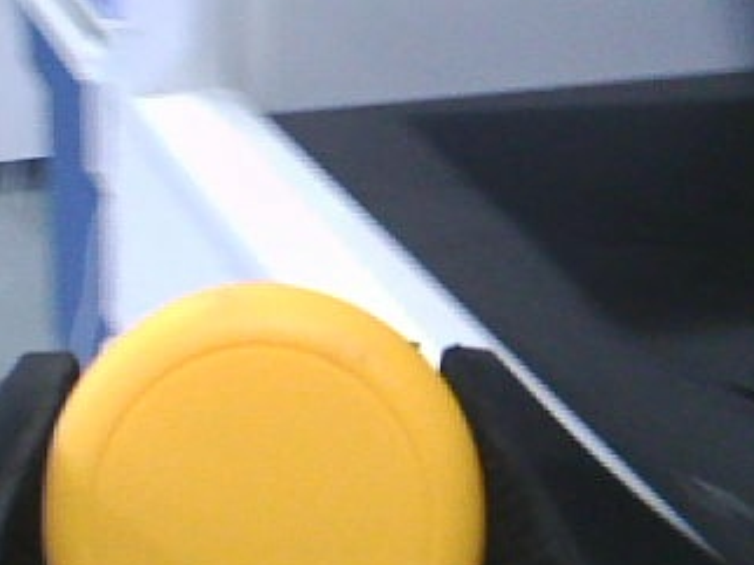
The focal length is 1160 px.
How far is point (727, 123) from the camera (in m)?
0.83
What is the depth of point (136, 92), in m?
0.77
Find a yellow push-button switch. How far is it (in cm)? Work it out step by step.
Position in the image: (263, 509)
Opposite edges: (45, 514), (485, 514)
Apparent size = 485 - 45 = 440 px
True size ≈ 3.8 cm
Depth = focal length * true size / apparent size = 1160 * 3.8 / 440 = 10.0 cm
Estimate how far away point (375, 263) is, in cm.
57.8
